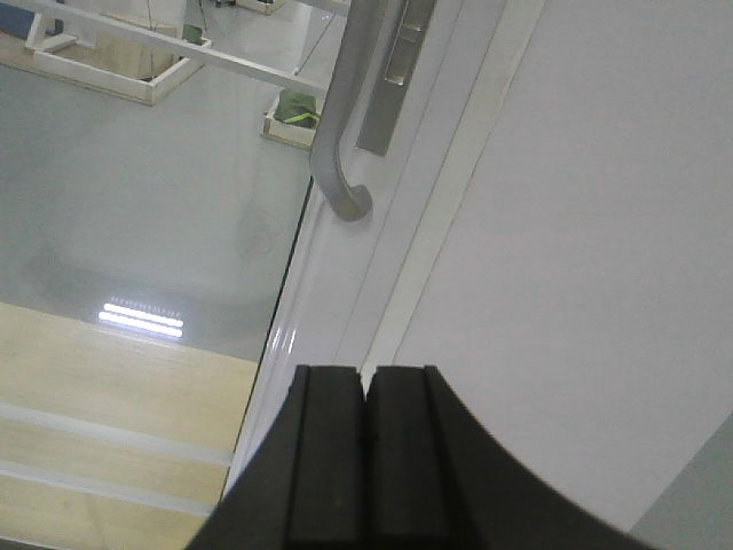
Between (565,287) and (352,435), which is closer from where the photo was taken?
(352,435)

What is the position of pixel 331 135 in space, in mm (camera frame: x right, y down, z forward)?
(-27, -106, 491)

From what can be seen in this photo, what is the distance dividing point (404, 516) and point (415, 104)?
0.463 meters

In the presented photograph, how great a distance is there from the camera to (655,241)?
0.590m

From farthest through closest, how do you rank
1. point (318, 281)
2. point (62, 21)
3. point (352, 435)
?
point (318, 281) > point (62, 21) > point (352, 435)

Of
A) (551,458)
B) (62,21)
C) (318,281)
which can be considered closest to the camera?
(62,21)

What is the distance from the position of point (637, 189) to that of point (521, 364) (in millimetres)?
235

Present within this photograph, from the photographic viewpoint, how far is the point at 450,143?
525 mm

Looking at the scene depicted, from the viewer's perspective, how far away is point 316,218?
59.5 centimetres

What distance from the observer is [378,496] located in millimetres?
78

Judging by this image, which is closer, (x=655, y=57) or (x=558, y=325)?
(x=655, y=57)

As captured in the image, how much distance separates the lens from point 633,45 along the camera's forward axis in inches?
19.43

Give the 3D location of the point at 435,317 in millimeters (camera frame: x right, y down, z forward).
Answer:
(80, 67, 624)

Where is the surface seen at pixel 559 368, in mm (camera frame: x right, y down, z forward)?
(231, 131, 667)

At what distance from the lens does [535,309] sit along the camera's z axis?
626 millimetres

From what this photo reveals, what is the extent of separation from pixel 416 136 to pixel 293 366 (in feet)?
0.998

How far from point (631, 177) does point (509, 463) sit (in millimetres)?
543

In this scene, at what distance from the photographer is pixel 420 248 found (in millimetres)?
579

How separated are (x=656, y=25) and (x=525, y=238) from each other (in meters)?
0.221

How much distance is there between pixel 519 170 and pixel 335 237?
19.4 cm

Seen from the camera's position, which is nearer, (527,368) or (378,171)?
(378,171)

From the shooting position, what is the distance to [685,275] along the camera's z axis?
0.609 metres

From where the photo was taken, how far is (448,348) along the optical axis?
0.647 meters
